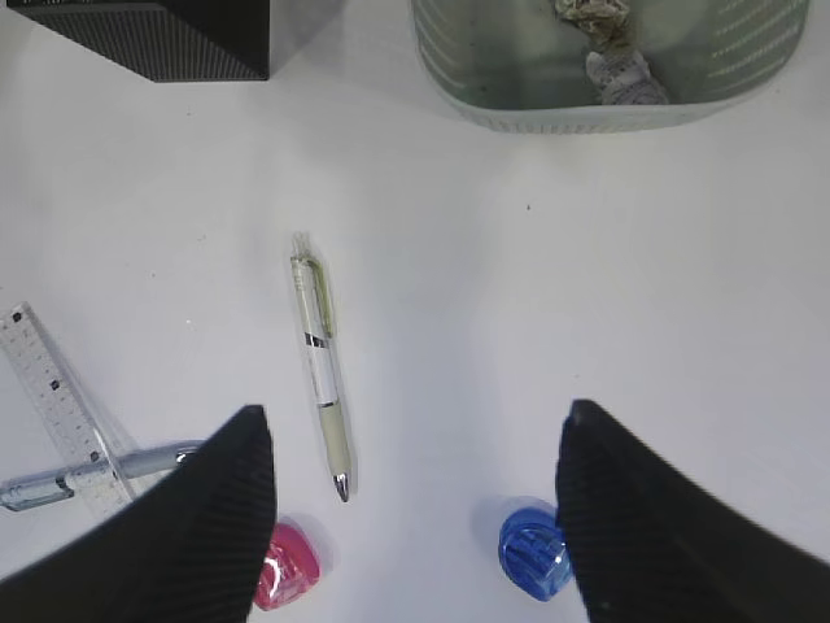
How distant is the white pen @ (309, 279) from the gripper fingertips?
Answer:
241 mm
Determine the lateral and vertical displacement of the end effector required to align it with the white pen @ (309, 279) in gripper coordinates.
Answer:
left by 53 mm, down by 69 mm
